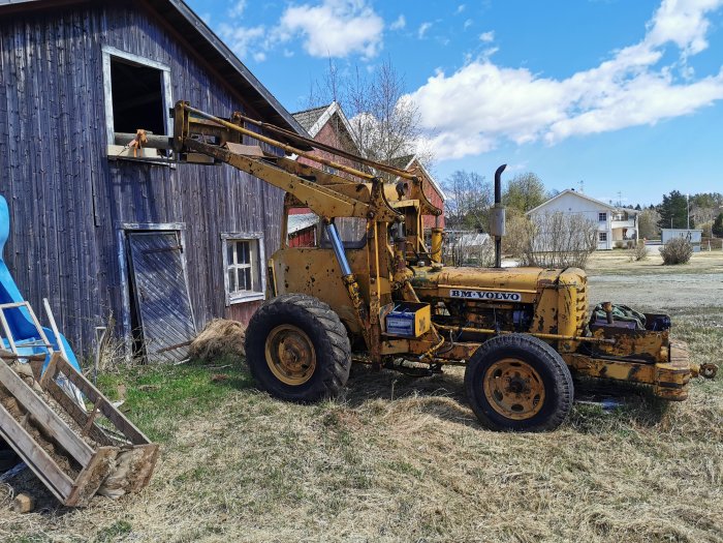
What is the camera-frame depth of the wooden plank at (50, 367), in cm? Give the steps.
Edge pixels: (55, 351), (57, 384)
True size parallel to the image plane ≈ 27.2 cm
Size in pixels = sqrt((57 - 55)^2 + (384 - 351)^2) = 33 px
Focal length ≈ 540 px
Distance = focal length * true size / size in pixels = 540 * 27.2 / 33 = 445.1 cm
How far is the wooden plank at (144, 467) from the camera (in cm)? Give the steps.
Edge pixels: (144, 444), (139, 491)
True size parallel to the image plane ≈ 34.4 cm
Size in pixels = sqrt((144 - 139)^2 + (491 - 444)^2) = 47 px
Distance = focal length * true size / size in pixels = 540 * 34.4 / 47 = 395.2 cm
